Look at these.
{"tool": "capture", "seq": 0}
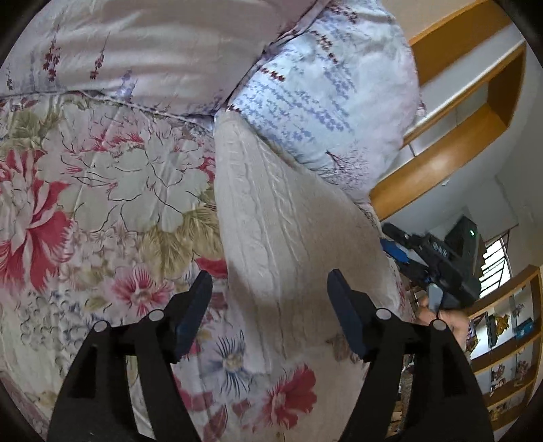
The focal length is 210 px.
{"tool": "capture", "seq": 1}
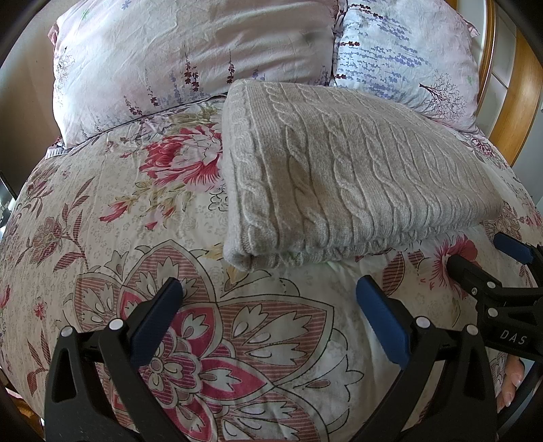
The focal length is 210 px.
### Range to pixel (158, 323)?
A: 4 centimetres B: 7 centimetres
B

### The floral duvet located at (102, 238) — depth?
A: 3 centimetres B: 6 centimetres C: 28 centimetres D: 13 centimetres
D

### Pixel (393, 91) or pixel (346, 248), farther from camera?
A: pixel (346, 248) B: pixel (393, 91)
B

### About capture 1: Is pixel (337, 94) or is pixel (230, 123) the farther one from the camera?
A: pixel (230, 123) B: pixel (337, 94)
B

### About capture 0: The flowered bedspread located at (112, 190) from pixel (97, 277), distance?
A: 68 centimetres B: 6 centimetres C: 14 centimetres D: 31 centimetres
B

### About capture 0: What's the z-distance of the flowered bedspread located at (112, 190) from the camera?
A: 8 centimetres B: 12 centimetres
B

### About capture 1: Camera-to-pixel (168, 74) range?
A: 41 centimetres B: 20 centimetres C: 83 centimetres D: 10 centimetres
B

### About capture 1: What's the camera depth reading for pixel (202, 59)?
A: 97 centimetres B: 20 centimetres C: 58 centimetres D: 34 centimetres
B

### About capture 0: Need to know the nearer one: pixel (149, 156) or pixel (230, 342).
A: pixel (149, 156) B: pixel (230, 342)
B

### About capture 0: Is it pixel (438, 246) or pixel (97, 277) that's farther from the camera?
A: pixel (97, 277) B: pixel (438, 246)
B

